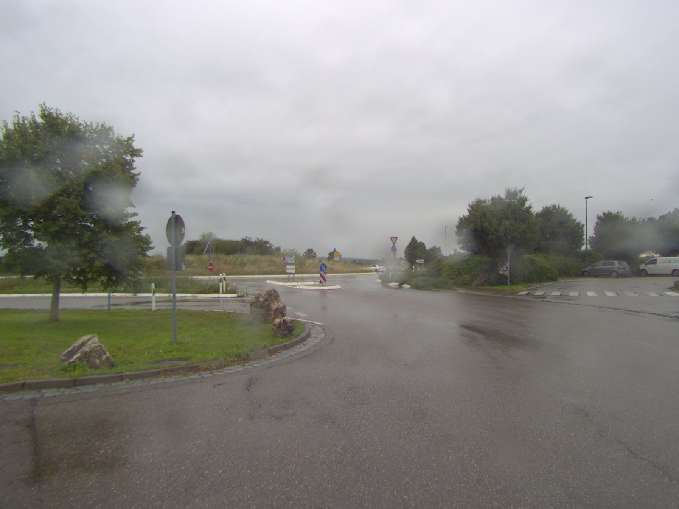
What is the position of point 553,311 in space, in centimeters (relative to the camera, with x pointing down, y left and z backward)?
(171, -666, -1322)

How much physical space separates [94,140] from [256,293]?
6.20 metres

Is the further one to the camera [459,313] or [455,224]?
[455,224]

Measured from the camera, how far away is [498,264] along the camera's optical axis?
96.6ft

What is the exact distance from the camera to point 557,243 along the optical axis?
44.9 meters

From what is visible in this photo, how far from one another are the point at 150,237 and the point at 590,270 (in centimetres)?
4151

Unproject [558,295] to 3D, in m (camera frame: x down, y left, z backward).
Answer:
(1.76, -9.61, -18.64)

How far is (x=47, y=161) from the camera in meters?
10.6

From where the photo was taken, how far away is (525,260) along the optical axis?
31.7m

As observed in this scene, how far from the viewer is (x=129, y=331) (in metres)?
9.41

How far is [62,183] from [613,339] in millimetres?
13152

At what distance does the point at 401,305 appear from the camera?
15270 mm

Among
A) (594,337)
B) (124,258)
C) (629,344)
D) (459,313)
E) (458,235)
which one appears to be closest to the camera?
(629,344)

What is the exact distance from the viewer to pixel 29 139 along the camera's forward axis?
10.6 meters

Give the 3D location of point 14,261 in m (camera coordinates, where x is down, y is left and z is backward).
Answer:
(0.20, 9.53, -11.96)

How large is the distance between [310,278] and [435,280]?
10.1 meters

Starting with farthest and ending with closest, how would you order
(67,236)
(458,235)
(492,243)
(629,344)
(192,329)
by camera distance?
(458,235)
(492,243)
(67,236)
(192,329)
(629,344)

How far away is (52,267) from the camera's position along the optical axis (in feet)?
35.0

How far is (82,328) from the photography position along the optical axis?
9.73 meters

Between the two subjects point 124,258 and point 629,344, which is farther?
point 124,258

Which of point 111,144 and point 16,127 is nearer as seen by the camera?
point 16,127

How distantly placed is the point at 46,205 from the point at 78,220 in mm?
866

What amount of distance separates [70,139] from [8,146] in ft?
5.70
